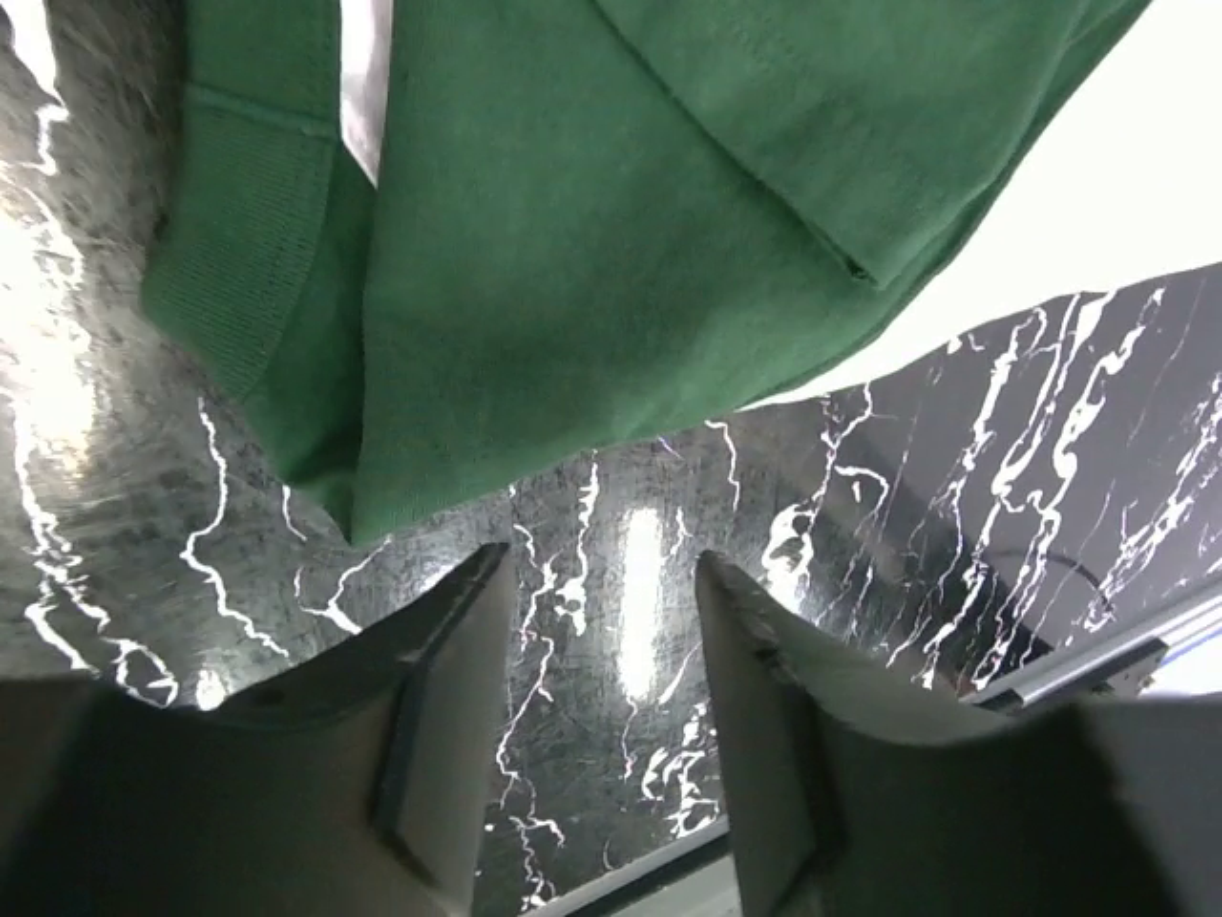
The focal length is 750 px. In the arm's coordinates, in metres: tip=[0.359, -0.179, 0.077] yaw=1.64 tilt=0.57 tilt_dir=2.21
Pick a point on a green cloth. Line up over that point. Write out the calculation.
Green cloth: at (646, 211)
Going straight down, the gripper lands at: (539, 482)
Error right in the picture ~ 0.032 m
Error up in the picture ~ 0.056 m
Picture right, in the arm's axes = (cos(yaw), sin(yaw)) = (cos(1.64), sin(1.64)) = (-0.069, 0.998)
Picture up, in the arm's axes = (-sin(yaw), cos(yaw)) = (-0.998, -0.069)
Move = error right * picture right + error up * picture up = 0.032 * (-0.069, 0.998) + 0.056 * (-0.998, -0.069) = (-0.058, 0.028) m
Target = tip + move = (0.359, -0.179) + (-0.058, 0.028) = (0.301, -0.151) m
Length of the move = sqrt((-0.058)**2 + 0.028**2) = 0.064 m
Lined up to begin with (within 0.02 m)? 0.064 >= 0.02, so no
